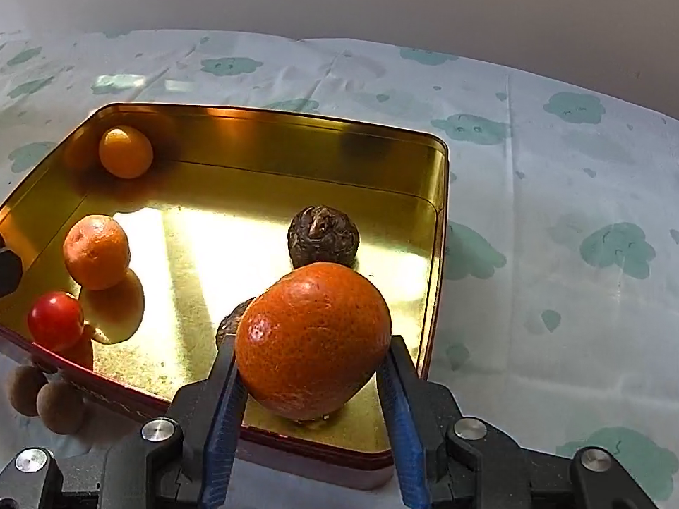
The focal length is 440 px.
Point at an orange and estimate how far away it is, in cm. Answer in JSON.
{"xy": [313, 339], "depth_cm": 9.3}
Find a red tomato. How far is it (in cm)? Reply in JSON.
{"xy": [54, 320], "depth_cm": 18.3}
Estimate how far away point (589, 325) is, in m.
0.197
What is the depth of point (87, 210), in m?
0.270
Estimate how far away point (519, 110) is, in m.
0.341
